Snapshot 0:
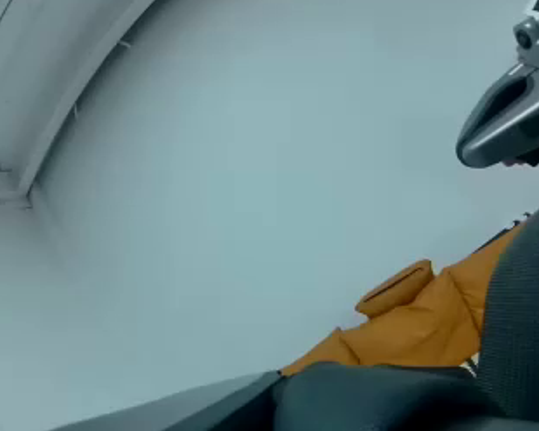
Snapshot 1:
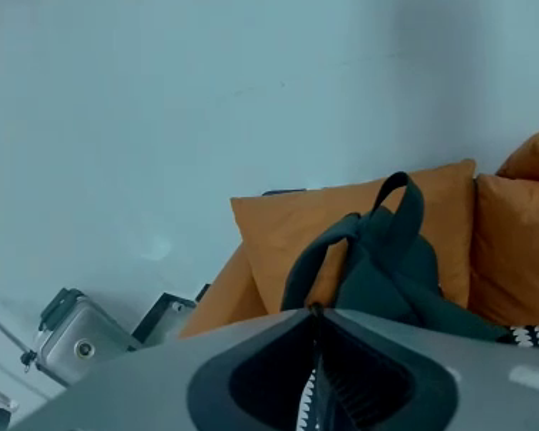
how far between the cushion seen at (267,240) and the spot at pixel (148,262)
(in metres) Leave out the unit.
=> 1.017
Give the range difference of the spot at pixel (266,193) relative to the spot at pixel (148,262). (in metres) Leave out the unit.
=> -0.541
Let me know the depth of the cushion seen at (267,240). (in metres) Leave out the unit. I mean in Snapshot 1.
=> 0.475
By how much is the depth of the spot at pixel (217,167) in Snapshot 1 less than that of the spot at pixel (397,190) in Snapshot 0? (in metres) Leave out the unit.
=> 0.426
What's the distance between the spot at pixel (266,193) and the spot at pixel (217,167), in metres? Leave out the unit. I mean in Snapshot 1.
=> 0.175
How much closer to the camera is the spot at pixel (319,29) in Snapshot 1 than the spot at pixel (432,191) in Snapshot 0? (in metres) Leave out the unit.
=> 0.703
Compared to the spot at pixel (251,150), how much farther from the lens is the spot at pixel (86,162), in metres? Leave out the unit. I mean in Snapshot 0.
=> 0.339
